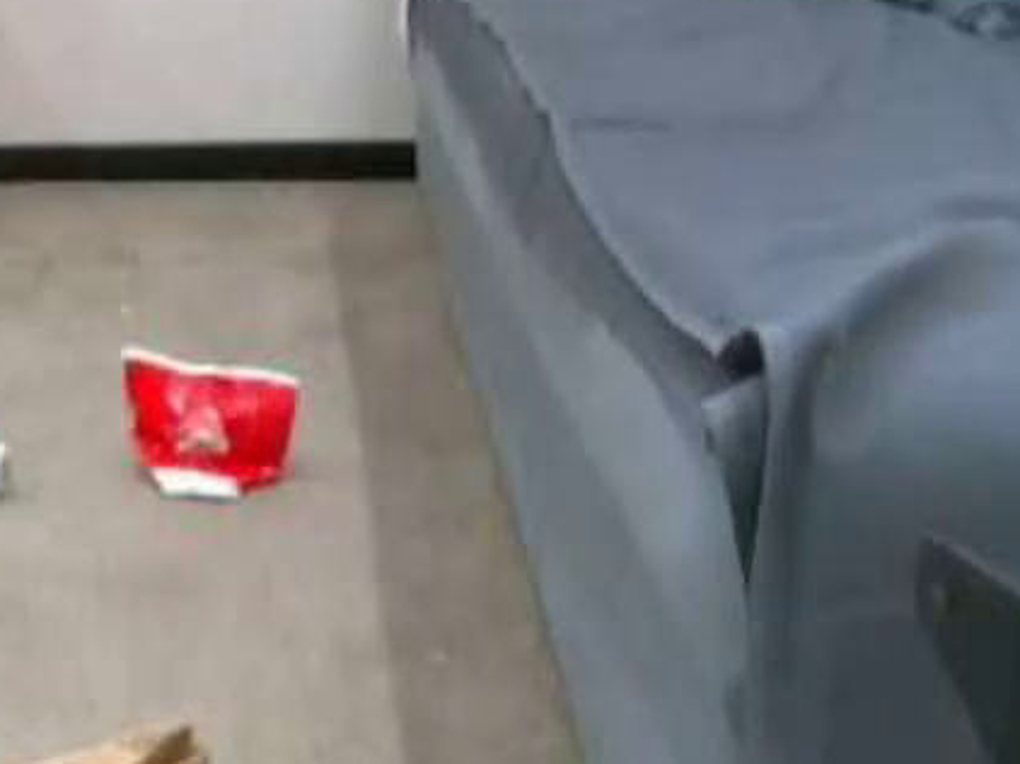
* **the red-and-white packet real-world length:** 14.5 centimetres
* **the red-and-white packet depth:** 108.1 centimetres
